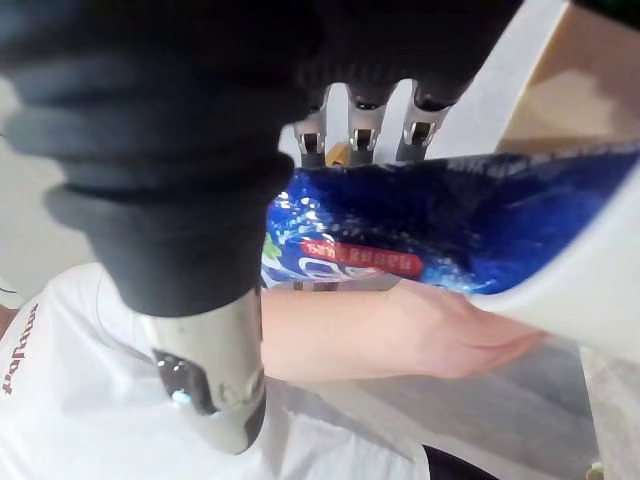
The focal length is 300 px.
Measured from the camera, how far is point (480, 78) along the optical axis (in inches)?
11.87

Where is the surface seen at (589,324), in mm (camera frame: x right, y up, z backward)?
(74, -19, -79)

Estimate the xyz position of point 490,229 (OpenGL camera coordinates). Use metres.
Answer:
(0.057, 0.007, -0.096)

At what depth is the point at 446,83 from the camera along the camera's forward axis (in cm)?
7.3

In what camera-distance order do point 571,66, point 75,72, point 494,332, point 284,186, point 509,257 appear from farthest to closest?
1. point 494,332
2. point 571,66
3. point 509,257
4. point 284,186
5. point 75,72

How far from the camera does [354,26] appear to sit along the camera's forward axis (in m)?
0.054

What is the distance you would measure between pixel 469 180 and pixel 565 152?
0.026m

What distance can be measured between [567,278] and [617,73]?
0.103 meters

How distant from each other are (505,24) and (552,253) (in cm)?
6.1

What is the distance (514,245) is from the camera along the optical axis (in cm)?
9.3

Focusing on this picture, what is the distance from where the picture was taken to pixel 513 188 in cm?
9.2

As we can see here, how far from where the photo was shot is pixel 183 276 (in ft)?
0.231

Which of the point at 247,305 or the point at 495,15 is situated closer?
the point at 495,15

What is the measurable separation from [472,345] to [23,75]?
21.1 centimetres

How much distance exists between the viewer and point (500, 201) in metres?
0.093

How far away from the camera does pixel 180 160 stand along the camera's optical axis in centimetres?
4.7

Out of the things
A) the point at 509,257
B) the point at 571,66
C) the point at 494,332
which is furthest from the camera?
the point at 494,332

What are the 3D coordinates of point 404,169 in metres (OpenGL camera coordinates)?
(0.033, 0.029, -0.106)

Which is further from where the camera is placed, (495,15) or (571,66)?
(571,66)

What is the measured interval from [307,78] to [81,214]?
50 millimetres

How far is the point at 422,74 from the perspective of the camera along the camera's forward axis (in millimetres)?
67

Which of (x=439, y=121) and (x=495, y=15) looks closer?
(x=495, y=15)

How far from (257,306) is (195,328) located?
19 millimetres
